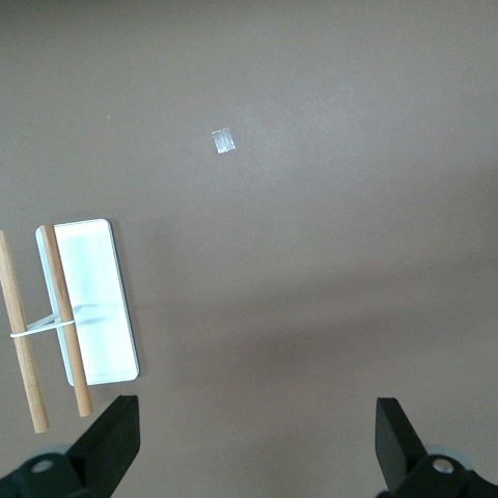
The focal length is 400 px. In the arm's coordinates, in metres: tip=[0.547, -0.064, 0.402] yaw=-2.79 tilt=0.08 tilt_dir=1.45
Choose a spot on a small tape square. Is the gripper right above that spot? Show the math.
Small tape square: pixel (222, 141)
Going straight down, the gripper lands at: (288, 251)
Offset right in the picture: about -0.087 m
Offset up in the picture: about 0.153 m
Picture right, in the arm's axes = (cos(yaw), sin(yaw)) = (cos(-2.79), sin(-2.79)) = (-0.939, -0.344)
Picture up, in the arm's axes = (-sin(yaw), cos(yaw)) = (0.344, -0.939)
Move = offset right * picture right + offset up * picture up = -0.087 * (-0.939, -0.344) + 0.153 * (0.344, -0.939) = (0.134, -0.114) m
Goal = tip + move = (0.547, -0.064) + (0.134, -0.114) = (0.681, -0.178) m
Distance to move = sqrt(0.134^2 + (-0.114)^2) = 0.176 m
Lined up (within 0.02 m)? 0.176 >= 0.02, so no
